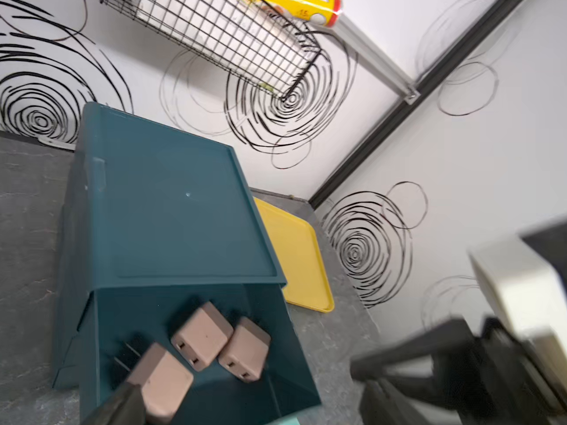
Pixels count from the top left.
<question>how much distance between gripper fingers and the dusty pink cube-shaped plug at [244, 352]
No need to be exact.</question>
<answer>Around 20 centimetres.</answer>
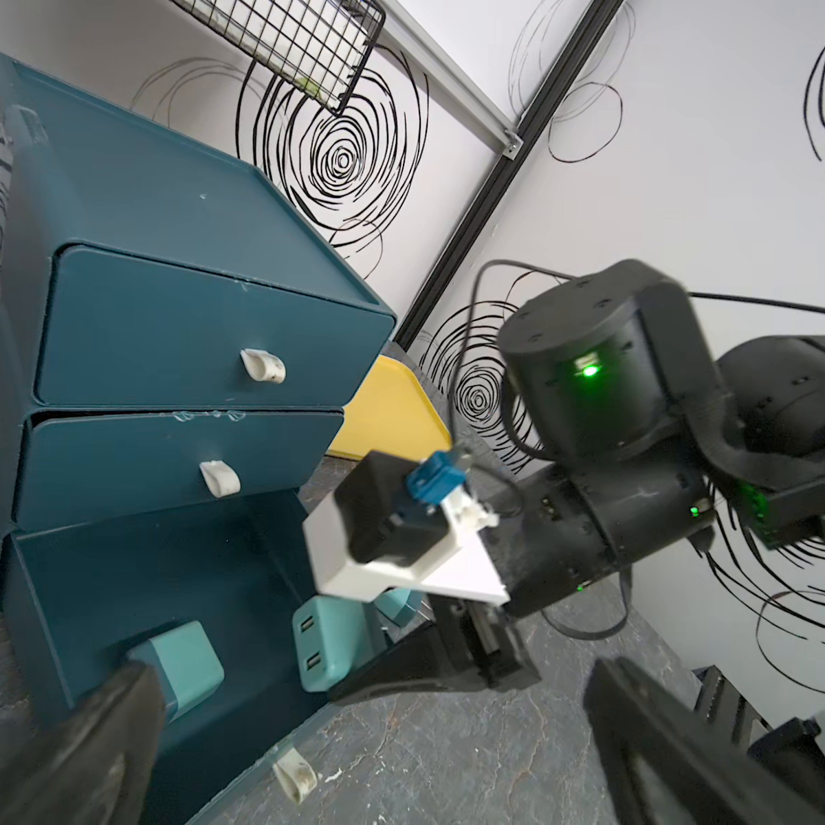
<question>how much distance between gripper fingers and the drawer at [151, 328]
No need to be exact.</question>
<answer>Around 17 centimetres.</answer>
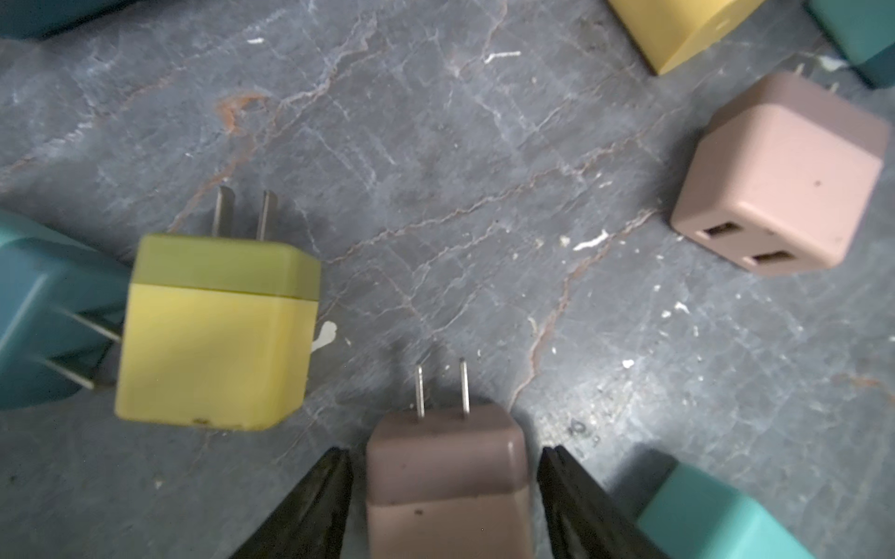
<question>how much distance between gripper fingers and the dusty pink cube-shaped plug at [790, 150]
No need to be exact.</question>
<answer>Around 13 centimetres.</answer>
